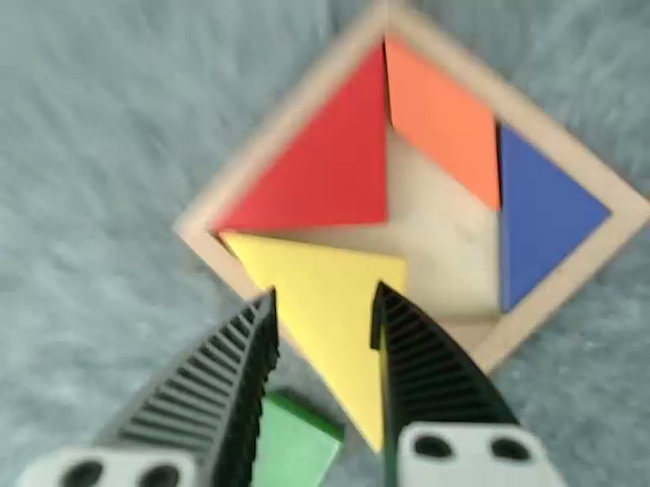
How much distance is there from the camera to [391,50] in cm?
16.1

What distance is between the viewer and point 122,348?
0.636ft

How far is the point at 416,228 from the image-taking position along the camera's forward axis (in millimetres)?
166

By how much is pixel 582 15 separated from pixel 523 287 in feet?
0.308

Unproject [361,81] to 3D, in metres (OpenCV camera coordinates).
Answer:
(0.013, -0.058, 0.161)

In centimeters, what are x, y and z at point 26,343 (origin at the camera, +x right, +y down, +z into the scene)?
(-13.1, 4.2, 20.3)

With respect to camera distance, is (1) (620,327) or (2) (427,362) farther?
(1) (620,327)

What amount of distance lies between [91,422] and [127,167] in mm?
111

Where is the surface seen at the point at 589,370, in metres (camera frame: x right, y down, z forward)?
(0.092, 0.043, 0.159)

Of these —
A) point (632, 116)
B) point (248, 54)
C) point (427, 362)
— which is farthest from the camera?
point (248, 54)

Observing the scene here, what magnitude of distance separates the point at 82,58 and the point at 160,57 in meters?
0.036

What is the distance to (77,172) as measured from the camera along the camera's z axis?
19.4 centimetres

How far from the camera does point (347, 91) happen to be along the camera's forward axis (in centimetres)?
16.2

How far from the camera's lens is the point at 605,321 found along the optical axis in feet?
0.516

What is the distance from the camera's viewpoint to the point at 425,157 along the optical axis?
16.4 cm

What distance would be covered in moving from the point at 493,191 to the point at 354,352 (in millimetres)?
76

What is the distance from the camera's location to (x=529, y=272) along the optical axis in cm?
15.7

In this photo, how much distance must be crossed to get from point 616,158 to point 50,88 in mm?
222

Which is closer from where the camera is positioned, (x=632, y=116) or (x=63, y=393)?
(x=632, y=116)

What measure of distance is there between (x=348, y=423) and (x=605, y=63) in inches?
6.18

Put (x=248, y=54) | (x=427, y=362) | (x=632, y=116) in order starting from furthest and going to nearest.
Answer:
(x=248, y=54), (x=632, y=116), (x=427, y=362)

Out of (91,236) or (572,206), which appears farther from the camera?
(91,236)

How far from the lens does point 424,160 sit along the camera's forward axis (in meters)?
0.164
